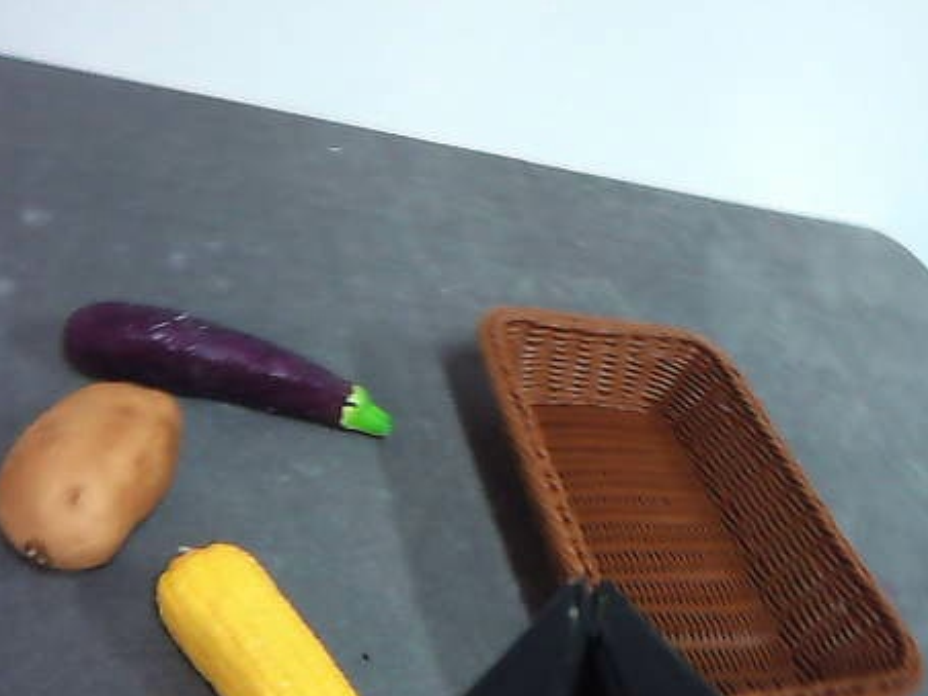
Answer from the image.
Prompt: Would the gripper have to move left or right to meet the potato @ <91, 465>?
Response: left

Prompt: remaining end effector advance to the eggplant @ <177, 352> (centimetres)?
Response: 34.6

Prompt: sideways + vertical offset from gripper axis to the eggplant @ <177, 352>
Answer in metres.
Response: left: 0.209 / down: 0.061

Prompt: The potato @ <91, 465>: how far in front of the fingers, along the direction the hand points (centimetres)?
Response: 23.8

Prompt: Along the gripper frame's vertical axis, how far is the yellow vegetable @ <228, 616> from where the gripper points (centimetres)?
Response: down: 13.1

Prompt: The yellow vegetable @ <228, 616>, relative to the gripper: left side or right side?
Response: left

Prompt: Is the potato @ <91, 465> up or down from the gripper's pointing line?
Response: down

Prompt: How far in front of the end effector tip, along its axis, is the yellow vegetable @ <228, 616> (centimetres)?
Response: 20.8

